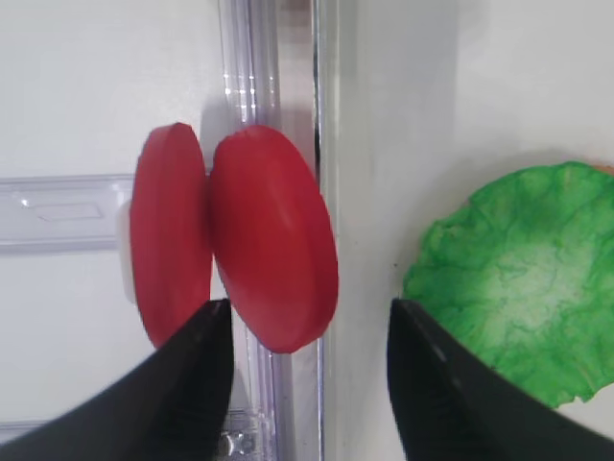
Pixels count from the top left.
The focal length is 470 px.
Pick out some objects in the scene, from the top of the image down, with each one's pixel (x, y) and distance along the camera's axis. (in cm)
1. clear plastic organizer tray: [90, 87]; 19.1 cm
2. red oval object: [273, 245]; 14.1 cm
3. red oval object: [172, 253]; 13.6 cm
4. green lettuce leaf: [522, 275]; 20.5 cm

